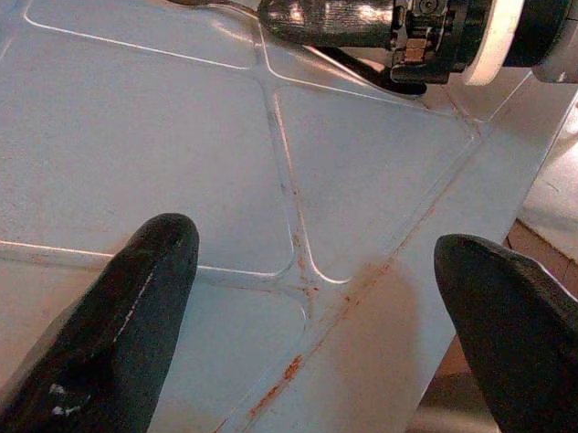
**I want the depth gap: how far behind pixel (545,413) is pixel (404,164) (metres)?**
~0.105 metres.

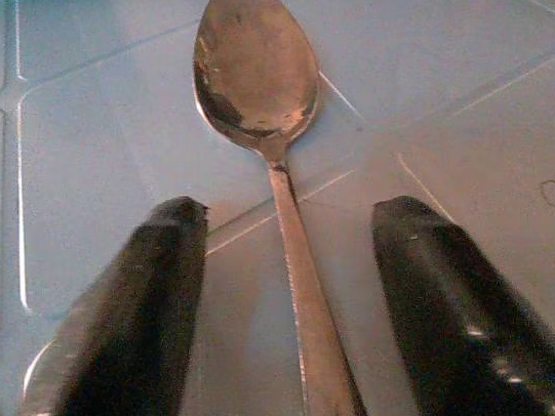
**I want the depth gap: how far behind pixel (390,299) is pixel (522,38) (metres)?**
~0.077 metres.

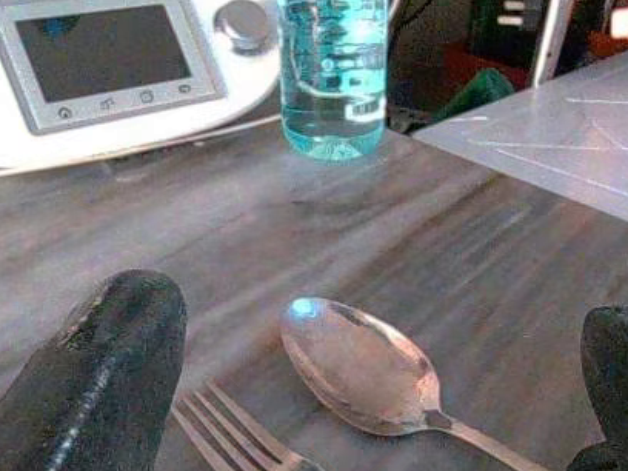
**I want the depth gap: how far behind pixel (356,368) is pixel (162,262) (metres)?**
~0.075 metres.

